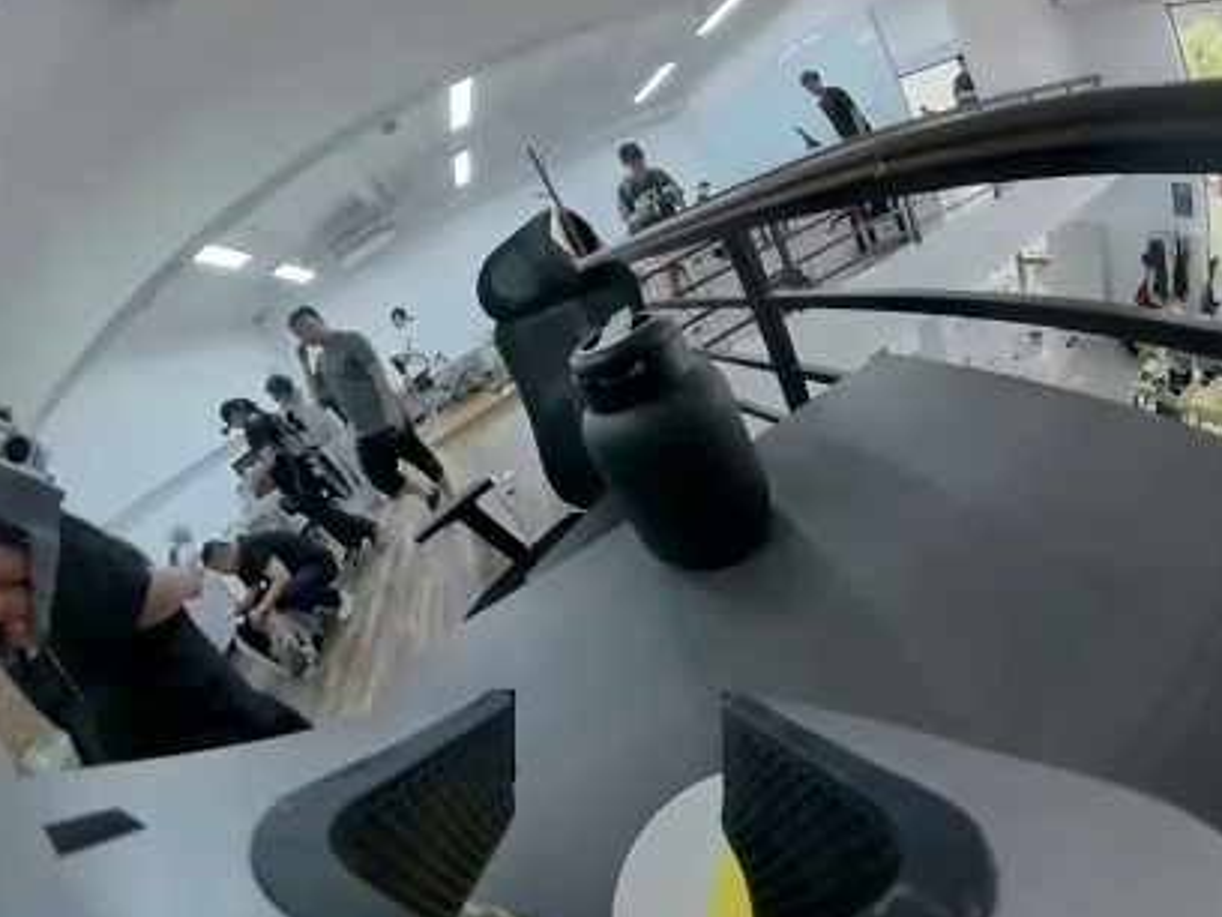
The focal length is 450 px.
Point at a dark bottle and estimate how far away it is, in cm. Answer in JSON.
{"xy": [666, 439], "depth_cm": 32.0}
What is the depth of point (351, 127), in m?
1.44
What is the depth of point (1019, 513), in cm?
26.1
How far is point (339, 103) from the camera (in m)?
1.37
